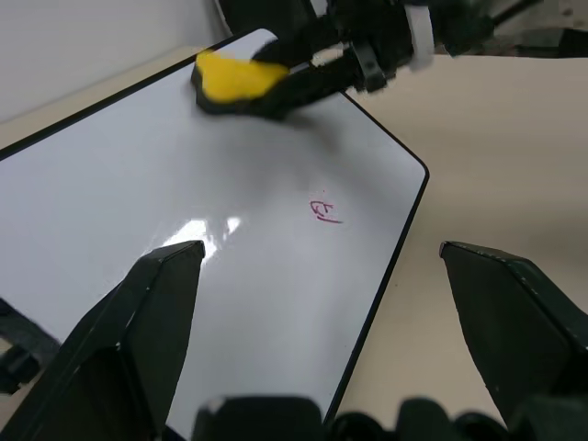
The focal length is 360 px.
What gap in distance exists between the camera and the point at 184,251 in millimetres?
90

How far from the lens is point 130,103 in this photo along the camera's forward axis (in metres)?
0.206

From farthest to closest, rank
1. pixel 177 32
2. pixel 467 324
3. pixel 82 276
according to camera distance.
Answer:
pixel 177 32
pixel 82 276
pixel 467 324

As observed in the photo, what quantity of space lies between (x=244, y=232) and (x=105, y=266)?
0.073 meters

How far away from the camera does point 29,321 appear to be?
5.30 inches

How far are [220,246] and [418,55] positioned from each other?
15.9 cm

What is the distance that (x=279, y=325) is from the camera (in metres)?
0.186

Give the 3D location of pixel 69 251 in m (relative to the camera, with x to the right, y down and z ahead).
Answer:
(-0.097, 0.012, 0.154)

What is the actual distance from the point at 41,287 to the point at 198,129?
0.123 metres

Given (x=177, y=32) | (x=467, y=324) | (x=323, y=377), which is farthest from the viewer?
(x=177, y=32)

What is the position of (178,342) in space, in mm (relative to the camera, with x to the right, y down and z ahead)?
(-26, 27, 82)

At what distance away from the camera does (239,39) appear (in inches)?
11.16

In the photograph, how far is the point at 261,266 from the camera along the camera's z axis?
0.198 metres

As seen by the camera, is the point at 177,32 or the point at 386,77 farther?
the point at 177,32

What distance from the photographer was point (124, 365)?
0.197 feet

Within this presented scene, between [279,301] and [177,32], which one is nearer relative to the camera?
[279,301]

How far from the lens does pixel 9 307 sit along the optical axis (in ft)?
0.441

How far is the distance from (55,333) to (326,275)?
13.6 cm

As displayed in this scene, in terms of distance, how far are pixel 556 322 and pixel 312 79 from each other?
196 millimetres

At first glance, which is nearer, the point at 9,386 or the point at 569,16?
the point at 9,386

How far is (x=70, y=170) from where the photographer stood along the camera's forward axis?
0.561 ft

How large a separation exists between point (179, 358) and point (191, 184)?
0.133 meters

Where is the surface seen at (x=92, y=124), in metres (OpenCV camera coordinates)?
(-0.106, -0.052, 0.188)
